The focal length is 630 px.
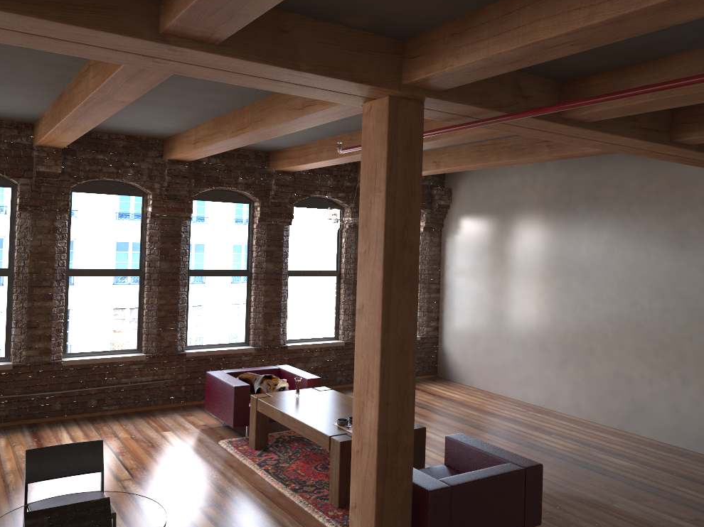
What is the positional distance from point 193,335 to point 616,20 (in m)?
6.90

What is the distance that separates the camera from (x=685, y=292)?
706 cm

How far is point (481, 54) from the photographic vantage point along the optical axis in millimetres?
3218

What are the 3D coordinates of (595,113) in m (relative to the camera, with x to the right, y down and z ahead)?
(1.71, -1.06, 4.39)

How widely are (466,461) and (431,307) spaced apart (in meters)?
5.45

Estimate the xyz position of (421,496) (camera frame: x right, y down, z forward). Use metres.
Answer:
(0.45, 1.49, 4.12)

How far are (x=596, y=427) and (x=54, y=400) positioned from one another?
21.2 ft

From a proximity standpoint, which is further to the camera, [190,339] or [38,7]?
[190,339]

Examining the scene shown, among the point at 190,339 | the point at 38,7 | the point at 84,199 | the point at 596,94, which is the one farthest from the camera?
the point at 190,339

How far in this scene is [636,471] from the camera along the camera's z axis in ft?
20.7

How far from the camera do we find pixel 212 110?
5.99 meters

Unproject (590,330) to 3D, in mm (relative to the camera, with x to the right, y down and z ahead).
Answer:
(3043, 854, 8084)

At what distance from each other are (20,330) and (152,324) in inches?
58.1

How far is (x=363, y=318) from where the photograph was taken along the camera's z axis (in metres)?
4.10

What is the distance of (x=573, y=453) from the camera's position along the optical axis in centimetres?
679

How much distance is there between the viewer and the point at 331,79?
3.55m

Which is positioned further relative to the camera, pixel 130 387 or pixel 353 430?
pixel 130 387

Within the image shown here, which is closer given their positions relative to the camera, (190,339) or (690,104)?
(690,104)

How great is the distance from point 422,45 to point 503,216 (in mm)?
6035

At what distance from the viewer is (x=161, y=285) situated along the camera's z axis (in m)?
7.95

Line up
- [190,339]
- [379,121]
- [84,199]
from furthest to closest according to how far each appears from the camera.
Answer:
[190,339], [84,199], [379,121]

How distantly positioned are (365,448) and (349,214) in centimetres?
312

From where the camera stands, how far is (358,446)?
4.13 meters
